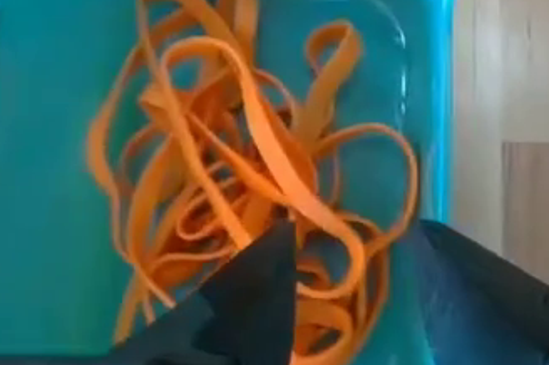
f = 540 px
Hey, is the hand aimed at the teal-green basket seen at (27, 133) to within about 3.3 cm? Answer yes or no.
Answer: No
How much does the wrist need to advance for the fingertips to be even with the teal-green basket seen at (27, 133)? Give it in centimeters. Just the number.
Answer: 2.7
